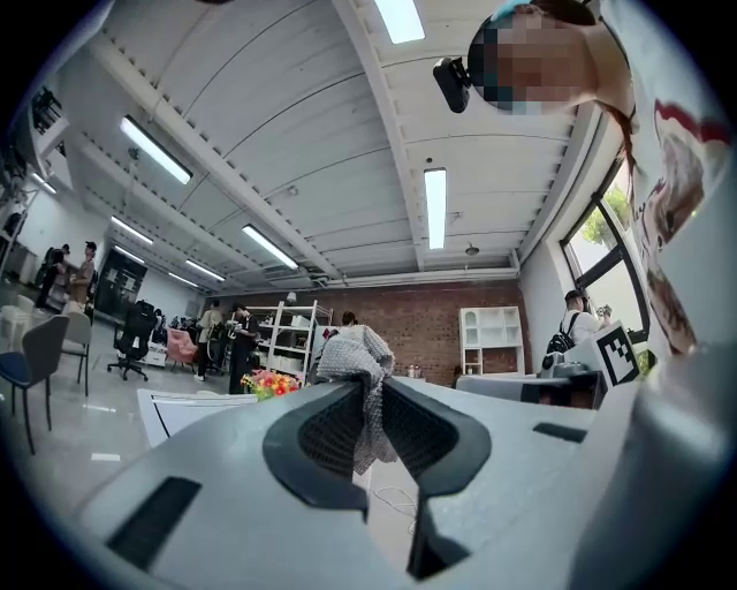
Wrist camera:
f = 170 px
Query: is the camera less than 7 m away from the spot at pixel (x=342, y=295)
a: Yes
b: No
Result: a
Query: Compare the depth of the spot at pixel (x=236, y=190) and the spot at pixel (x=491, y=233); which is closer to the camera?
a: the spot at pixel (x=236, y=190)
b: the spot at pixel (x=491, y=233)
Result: a
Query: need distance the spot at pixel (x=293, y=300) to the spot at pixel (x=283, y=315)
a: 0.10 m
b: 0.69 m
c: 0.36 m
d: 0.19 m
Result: b
